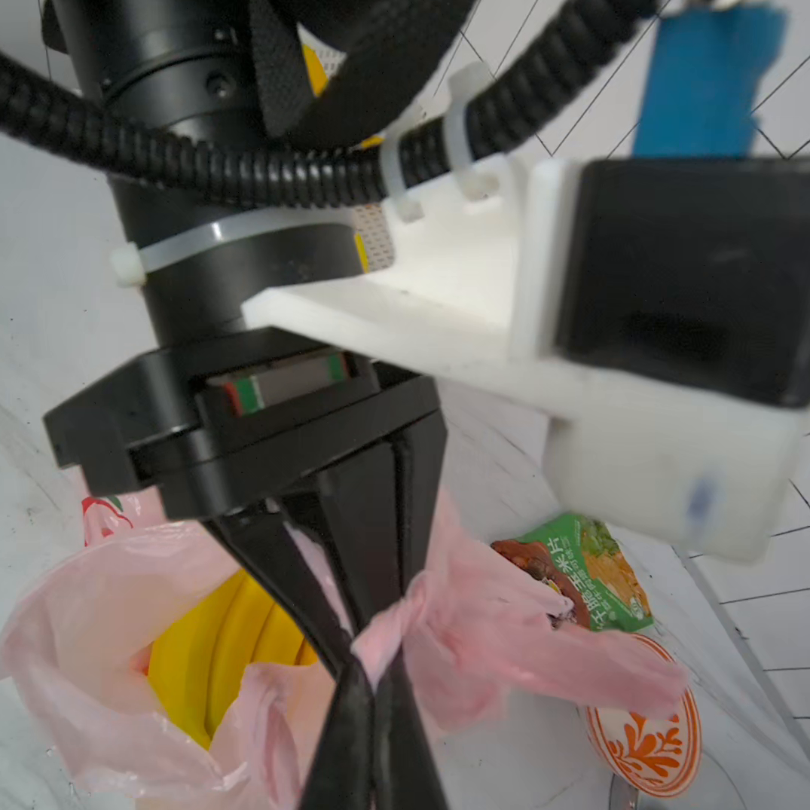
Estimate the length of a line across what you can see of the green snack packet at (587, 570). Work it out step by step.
True size ≈ 14.5 cm
Edge pixels: (539, 527), (649, 625)
Size in pixels = √((649 − 539)² + (625 − 527)²) = 147 px
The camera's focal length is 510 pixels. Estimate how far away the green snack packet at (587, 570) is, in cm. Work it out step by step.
Depth = focal length × true size ÷ size in pixels = 510 × 14.5 ÷ 147 = 50.3 cm
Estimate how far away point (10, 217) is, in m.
0.471
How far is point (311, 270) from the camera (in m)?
0.110
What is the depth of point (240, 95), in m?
0.107
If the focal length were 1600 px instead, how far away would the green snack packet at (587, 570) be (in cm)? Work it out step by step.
Depth = focal length × true size ÷ size in pixels = 1600 × 14.5 ÷ 147 = 157.8 cm
